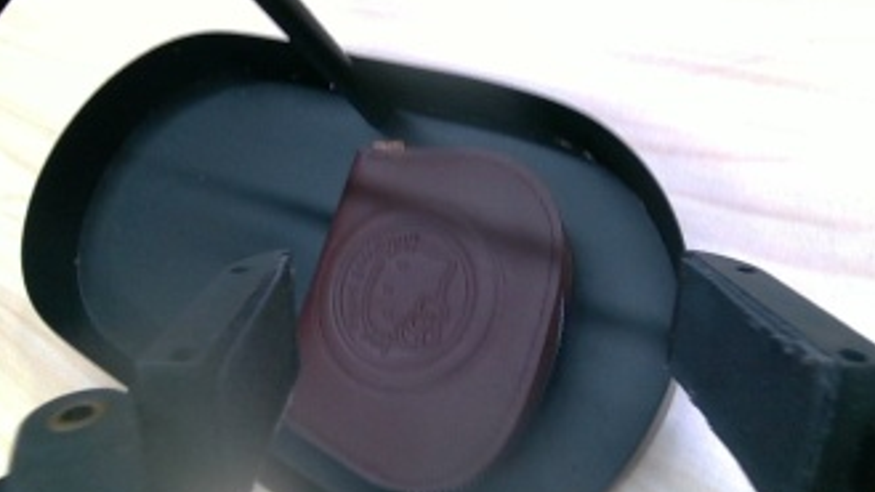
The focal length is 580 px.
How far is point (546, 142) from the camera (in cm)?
21.6
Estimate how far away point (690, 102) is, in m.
0.21
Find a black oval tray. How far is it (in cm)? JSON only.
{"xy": [163, 200], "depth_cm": 28.5}
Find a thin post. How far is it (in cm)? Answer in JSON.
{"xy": [283, 14], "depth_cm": 18.9}
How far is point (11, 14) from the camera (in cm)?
41.9
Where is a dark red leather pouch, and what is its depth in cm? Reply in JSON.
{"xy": [429, 320], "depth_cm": 17.6}
